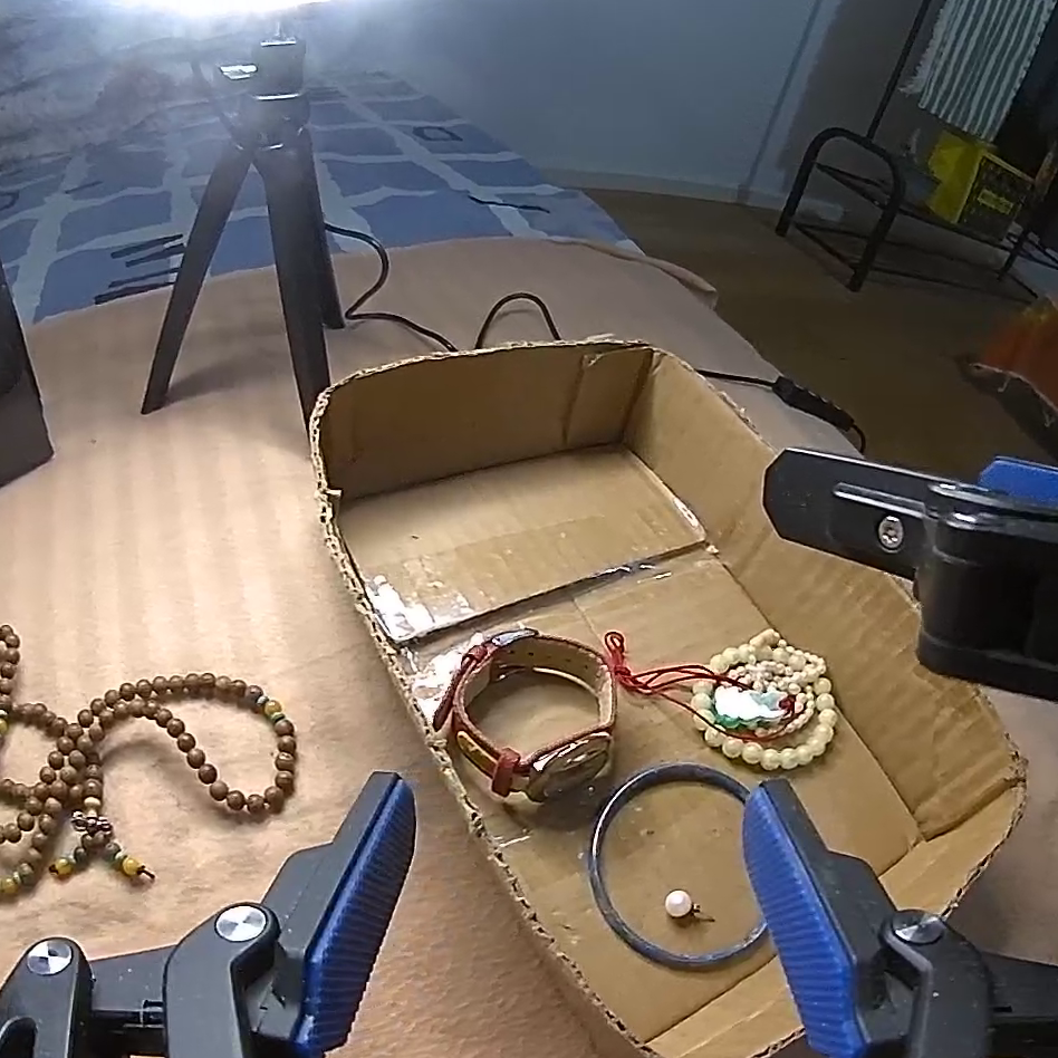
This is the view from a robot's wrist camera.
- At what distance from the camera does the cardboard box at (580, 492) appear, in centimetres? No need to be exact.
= 32
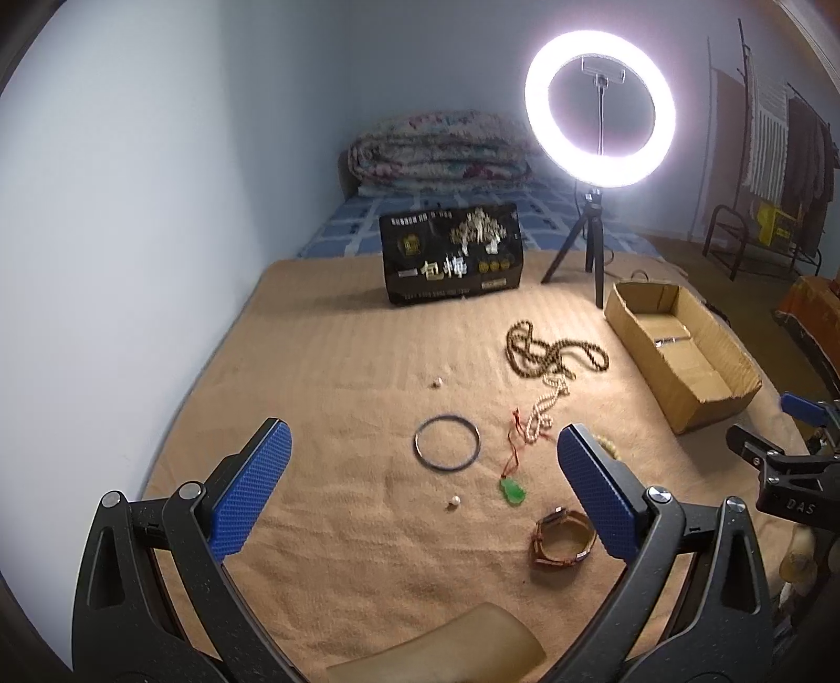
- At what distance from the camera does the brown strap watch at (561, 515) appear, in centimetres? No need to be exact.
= 23
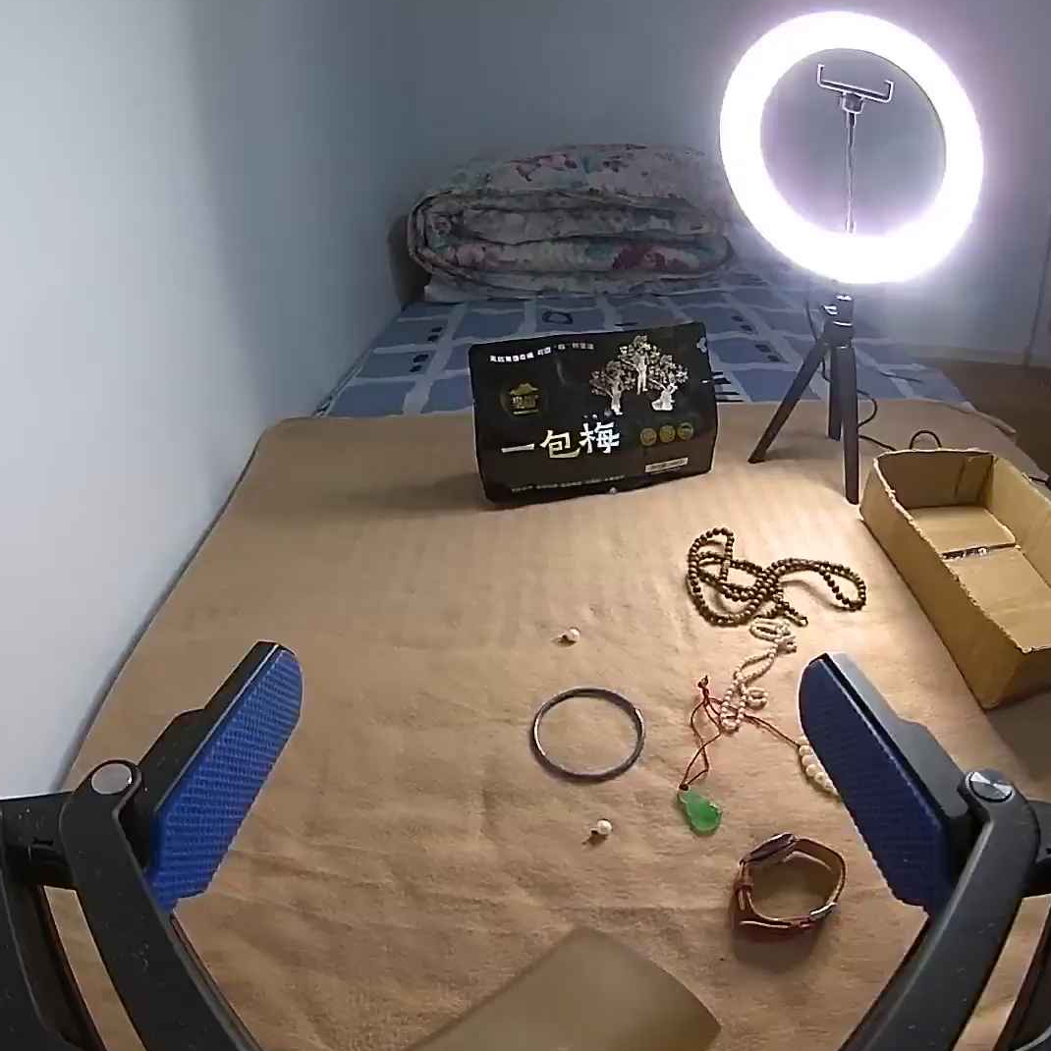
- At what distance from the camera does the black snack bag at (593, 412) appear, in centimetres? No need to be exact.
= 56
